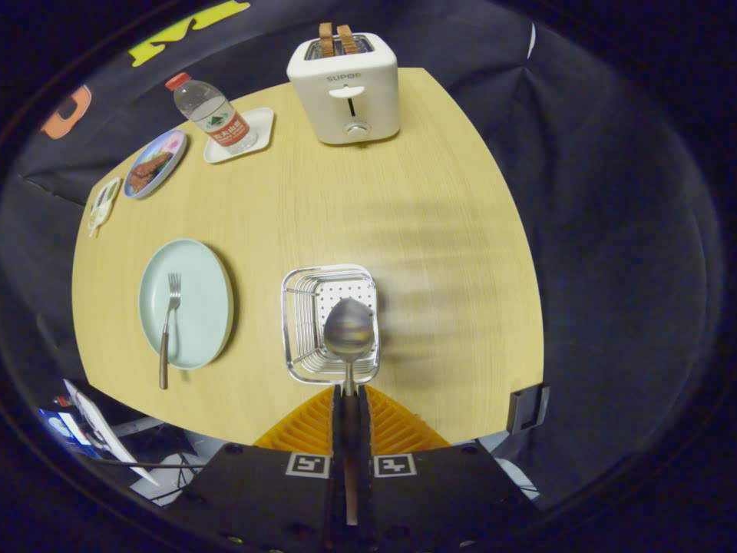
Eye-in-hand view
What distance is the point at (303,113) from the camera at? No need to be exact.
34 centimeters, roughly.
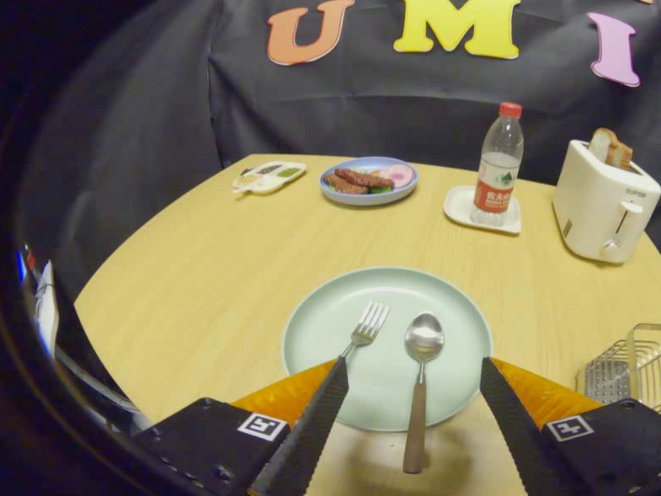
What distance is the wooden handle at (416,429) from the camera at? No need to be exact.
16 centimeters, roughly.
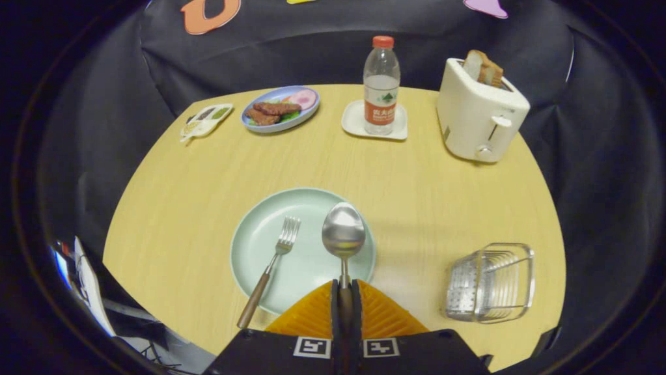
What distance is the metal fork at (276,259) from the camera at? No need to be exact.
27 centimeters, roughly.
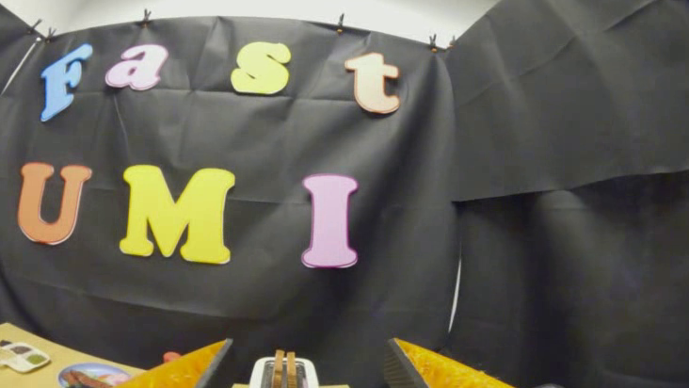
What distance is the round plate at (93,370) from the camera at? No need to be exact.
42 centimeters, roughly.
